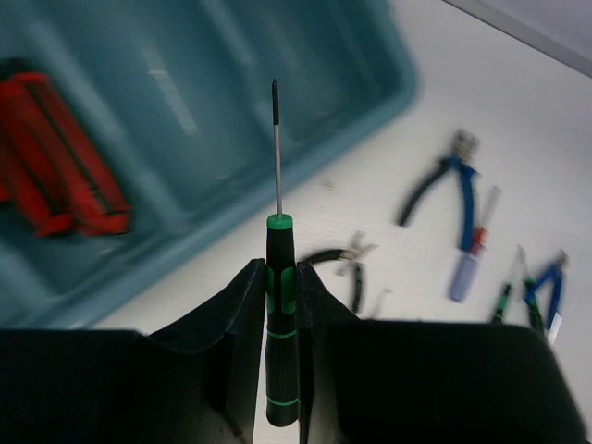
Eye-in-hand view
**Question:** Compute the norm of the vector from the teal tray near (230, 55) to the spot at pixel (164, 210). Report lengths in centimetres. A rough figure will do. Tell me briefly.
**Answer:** About 14 cm apart.

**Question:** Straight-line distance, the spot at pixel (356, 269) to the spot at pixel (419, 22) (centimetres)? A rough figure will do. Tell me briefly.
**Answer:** Around 31 cm.

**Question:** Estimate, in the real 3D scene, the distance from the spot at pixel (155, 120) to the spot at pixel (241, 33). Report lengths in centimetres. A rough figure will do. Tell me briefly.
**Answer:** Looks like 11 cm.

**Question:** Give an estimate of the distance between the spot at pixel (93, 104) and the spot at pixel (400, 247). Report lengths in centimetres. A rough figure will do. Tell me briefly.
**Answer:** Close to 35 cm.

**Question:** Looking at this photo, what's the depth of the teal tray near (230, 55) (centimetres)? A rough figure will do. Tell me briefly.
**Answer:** 30 cm from the camera.

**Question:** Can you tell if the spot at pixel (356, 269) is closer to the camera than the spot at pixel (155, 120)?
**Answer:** no

